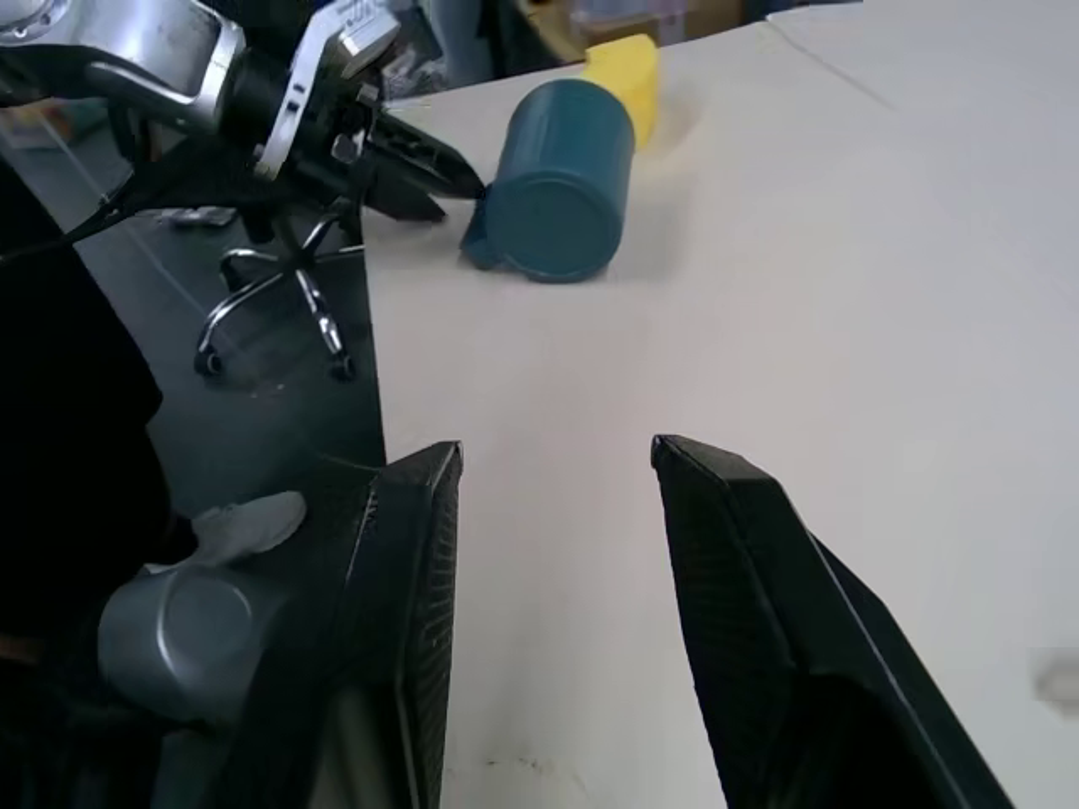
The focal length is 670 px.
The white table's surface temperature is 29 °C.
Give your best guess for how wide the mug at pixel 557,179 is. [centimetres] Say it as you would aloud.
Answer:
seven centimetres
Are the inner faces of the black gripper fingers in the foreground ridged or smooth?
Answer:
Ridged
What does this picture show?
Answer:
Two black gripper fingers reach over a white table where a blue-green mug lies on its side by a yellow object, with another robot arm's gripper close to the mug.
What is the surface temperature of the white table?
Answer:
The white table's surface temperature is 29 °C.
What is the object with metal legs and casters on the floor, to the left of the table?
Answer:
The base of a swivel chair
